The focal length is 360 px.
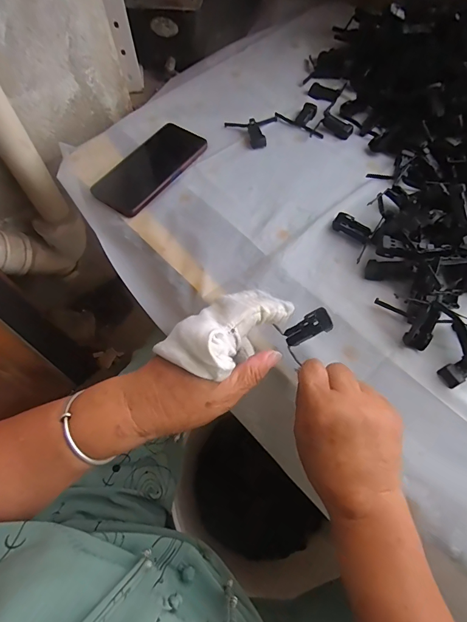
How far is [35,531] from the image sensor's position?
251 mm

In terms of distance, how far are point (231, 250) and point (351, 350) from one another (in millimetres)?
177

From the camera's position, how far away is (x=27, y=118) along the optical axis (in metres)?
0.533

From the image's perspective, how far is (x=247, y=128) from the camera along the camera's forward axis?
0.525 m

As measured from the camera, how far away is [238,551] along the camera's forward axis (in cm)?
62.0

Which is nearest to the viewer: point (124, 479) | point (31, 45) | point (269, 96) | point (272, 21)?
point (124, 479)

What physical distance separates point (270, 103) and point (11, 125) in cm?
37.7

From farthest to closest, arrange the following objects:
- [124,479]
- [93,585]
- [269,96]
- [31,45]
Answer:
[269,96]
[31,45]
[124,479]
[93,585]

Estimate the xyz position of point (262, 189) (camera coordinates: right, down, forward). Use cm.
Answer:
(3.9, -16.3, 47.6)

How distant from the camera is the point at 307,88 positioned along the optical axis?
569mm

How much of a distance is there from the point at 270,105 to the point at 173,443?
0.516 m

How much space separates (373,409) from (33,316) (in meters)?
0.692

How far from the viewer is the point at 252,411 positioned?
37.6cm

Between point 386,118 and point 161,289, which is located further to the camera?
point 386,118

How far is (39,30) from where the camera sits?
1.532 ft

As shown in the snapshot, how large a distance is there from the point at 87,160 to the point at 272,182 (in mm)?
256

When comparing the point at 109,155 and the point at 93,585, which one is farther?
the point at 109,155

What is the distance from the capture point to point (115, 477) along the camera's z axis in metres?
0.421

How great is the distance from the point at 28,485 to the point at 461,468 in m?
0.350

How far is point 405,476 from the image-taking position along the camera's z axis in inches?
12.11

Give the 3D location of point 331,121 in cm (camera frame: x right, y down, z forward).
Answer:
(14.1, -27.4, 51.4)

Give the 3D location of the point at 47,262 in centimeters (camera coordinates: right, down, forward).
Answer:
(-34.8, -9.1, 66.9)

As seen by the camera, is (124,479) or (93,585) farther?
(124,479)
